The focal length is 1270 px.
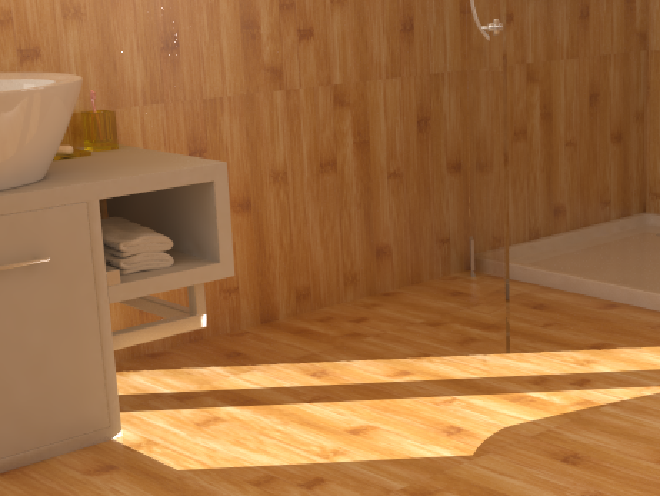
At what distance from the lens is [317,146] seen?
12.2ft

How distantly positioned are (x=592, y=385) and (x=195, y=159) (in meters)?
1.08

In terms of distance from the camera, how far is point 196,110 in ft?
11.3

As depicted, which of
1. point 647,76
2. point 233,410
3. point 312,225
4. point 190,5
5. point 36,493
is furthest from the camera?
point 647,76

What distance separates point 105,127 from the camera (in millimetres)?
3168

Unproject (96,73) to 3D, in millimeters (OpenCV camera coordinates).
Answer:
(-576, -431, 3245)

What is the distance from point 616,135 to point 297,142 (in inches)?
57.6

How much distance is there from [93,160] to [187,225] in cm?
26

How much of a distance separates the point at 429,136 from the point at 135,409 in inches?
56.7

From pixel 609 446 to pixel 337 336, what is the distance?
1074 millimetres

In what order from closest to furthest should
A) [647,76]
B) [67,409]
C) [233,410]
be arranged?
[67,409]
[233,410]
[647,76]

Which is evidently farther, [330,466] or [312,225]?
[312,225]

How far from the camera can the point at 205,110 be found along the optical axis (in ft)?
11.3

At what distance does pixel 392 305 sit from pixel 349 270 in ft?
0.56

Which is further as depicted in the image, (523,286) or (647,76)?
(647,76)

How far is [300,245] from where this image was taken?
12.2 ft

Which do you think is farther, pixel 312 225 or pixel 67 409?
pixel 312 225

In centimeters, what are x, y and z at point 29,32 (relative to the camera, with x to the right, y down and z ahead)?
(-71, -51, 312)

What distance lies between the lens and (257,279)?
3647 mm

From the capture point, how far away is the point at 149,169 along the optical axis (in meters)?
2.86

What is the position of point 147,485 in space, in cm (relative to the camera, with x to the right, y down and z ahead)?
(-36, 48, 257)

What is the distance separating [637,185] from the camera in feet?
15.5

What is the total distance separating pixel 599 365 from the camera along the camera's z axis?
315cm
